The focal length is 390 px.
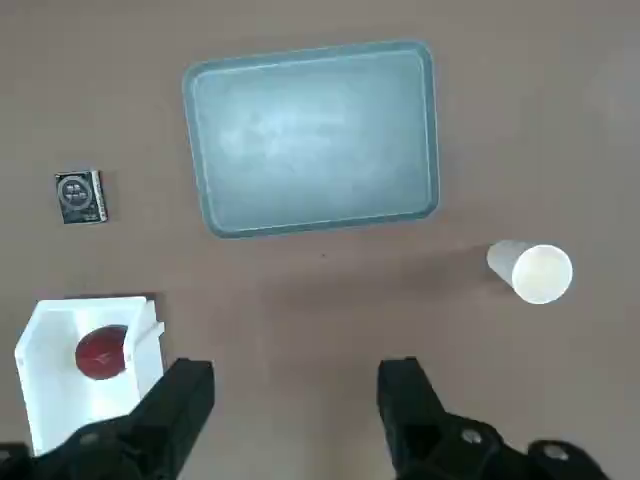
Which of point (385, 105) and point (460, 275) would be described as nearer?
point (385, 105)

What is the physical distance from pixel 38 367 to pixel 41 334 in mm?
44

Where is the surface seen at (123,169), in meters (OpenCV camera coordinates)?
(-0.294, -0.110, 0.567)

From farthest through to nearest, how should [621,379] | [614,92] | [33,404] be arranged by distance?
[621,379] > [614,92] > [33,404]

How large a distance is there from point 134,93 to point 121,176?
120 millimetres

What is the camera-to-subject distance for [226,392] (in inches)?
25.05

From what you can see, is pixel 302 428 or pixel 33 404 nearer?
pixel 33 404

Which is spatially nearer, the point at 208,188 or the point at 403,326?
the point at 208,188

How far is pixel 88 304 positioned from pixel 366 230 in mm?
414

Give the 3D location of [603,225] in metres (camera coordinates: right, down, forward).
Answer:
(0.431, -0.029, 0.589)

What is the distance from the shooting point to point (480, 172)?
572 millimetres

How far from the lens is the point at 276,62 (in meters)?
0.536

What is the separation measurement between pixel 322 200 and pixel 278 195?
65 mm

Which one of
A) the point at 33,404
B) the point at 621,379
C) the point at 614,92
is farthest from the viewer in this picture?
the point at 621,379

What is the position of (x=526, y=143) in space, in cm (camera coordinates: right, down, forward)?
(29.9, -14.8, 56.5)

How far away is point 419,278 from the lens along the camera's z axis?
0.602m

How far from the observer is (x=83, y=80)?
0.542 m

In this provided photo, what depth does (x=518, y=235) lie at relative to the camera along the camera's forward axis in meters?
0.591

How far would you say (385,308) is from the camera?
611 millimetres

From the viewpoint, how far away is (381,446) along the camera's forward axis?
0.659m

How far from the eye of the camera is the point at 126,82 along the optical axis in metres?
0.543

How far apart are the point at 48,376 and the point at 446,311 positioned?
23.46 inches

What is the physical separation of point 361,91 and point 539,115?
0.859 ft
